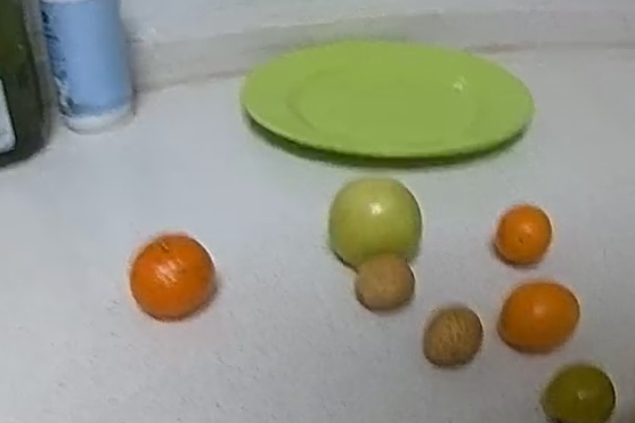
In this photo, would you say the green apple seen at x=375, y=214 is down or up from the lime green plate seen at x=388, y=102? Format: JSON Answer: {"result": "down"}
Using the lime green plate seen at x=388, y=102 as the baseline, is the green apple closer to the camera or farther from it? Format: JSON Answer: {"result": "closer"}
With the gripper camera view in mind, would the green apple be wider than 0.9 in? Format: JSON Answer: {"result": true}
